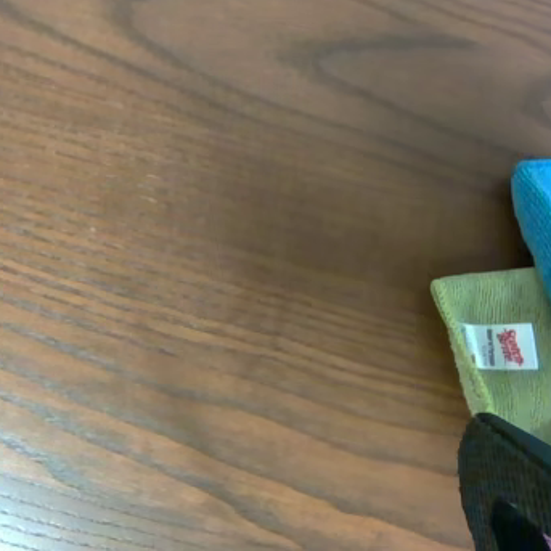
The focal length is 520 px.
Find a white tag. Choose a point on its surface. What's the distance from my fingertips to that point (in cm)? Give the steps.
Where the fingertips would meet: at (203, 451), depth ≈ 9.5 cm
White tag: at (503, 347), depth ≈ 24.0 cm
Forward = object depth - fingertip depth = 24.0 - 9.5 = 14.5 cm
Right of the fingertips ≈ 13.9 cm
Down from the fingertips ≈ 0.6 cm
Straight-line distance = √(forward² + right² + down²) = √(14.5² + 13.9² + 0.6²) = 20.1 cm
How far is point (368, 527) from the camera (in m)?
0.236
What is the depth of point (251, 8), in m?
0.296
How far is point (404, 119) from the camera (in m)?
0.287
